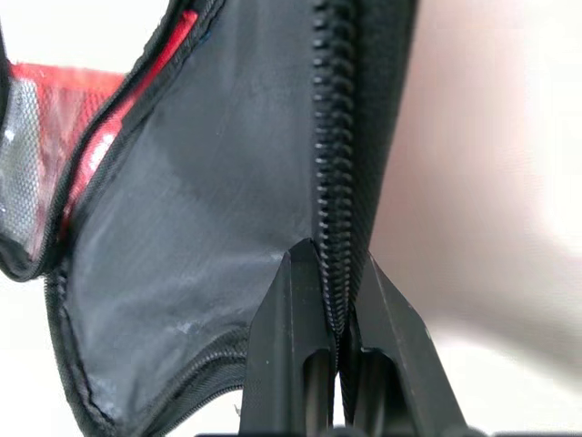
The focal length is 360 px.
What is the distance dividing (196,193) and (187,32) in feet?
0.21

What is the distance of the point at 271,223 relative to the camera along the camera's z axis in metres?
0.11

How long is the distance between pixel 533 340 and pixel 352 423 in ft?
0.22

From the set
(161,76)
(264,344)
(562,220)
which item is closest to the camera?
(264,344)

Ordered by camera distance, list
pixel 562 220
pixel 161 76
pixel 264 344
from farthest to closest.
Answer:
1. pixel 161 76
2. pixel 562 220
3. pixel 264 344

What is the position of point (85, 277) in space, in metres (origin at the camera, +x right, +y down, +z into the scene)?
(-0.095, 0.028, 0.168)

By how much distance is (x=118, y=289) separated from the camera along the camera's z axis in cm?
15.4

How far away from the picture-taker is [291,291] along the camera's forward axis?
6.9 cm

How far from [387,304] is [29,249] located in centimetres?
19.4

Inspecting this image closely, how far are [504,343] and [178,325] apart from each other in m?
0.11

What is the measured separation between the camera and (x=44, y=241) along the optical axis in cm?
17.7

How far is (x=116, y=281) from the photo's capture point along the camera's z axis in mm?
155

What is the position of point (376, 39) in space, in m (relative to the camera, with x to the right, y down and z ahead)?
(0.017, -0.033, 0.065)

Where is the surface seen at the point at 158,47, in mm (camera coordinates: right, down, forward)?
(-51, -69, 143)

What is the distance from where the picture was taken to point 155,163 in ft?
0.48

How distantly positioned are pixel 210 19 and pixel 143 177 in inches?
2.63

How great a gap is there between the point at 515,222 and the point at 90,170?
16.9 cm

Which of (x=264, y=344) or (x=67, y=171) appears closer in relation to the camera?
(x=264, y=344)

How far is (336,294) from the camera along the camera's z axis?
0.07m

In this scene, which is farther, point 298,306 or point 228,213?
point 228,213

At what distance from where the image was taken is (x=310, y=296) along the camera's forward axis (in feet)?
0.22

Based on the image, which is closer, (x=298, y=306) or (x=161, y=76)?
(x=298, y=306)

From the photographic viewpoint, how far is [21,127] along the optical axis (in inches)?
7.54
